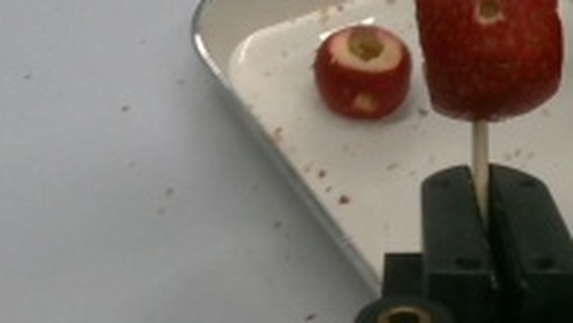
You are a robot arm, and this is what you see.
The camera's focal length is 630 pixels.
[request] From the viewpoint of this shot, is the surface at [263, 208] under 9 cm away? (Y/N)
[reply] N
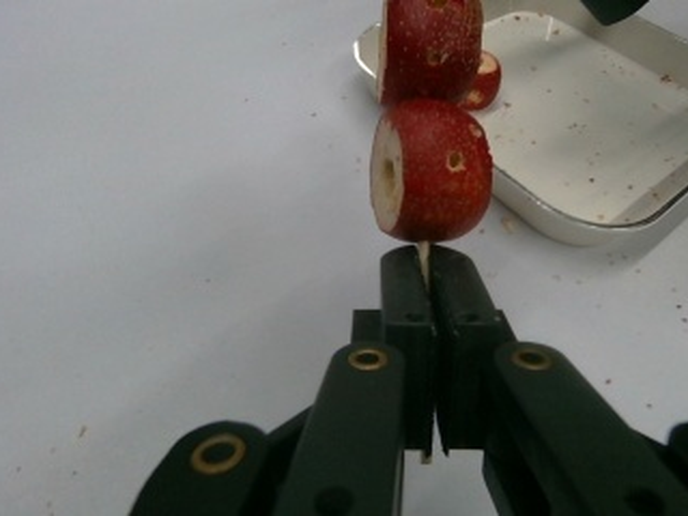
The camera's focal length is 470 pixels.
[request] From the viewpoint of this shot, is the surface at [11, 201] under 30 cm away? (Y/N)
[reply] Y
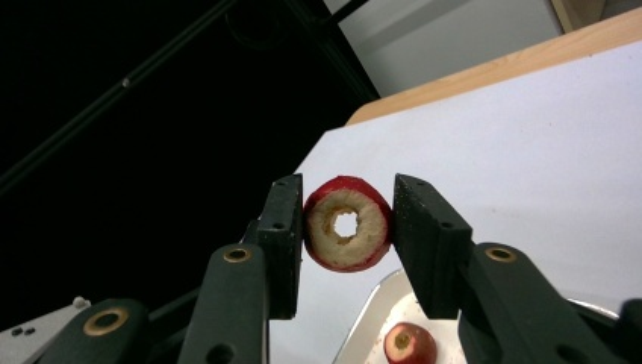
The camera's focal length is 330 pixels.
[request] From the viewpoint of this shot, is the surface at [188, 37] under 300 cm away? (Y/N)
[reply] Y
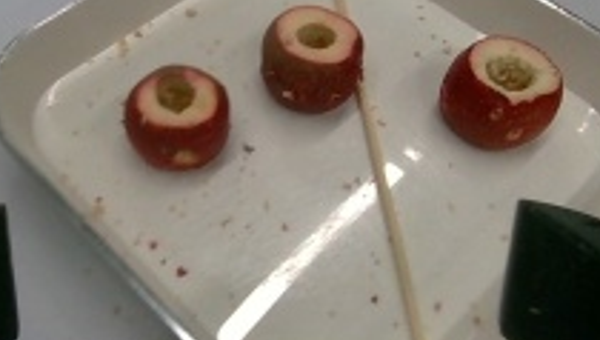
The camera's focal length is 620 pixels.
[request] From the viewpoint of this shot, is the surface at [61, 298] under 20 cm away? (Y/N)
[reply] Y
